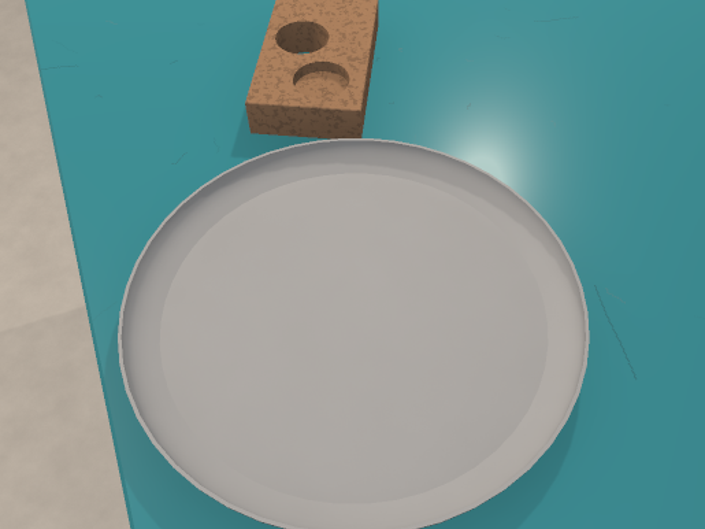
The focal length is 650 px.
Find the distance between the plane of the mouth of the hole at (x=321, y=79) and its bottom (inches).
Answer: 0.3
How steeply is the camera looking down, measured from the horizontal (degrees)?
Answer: 53
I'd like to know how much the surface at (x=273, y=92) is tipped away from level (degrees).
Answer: 0
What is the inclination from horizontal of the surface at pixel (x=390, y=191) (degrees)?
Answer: 0
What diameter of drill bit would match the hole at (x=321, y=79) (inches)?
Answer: 1.3
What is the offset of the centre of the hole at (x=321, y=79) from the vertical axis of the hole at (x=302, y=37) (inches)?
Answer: 1.6
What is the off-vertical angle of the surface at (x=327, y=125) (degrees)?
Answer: 0
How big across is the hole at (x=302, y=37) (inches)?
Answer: 1.3
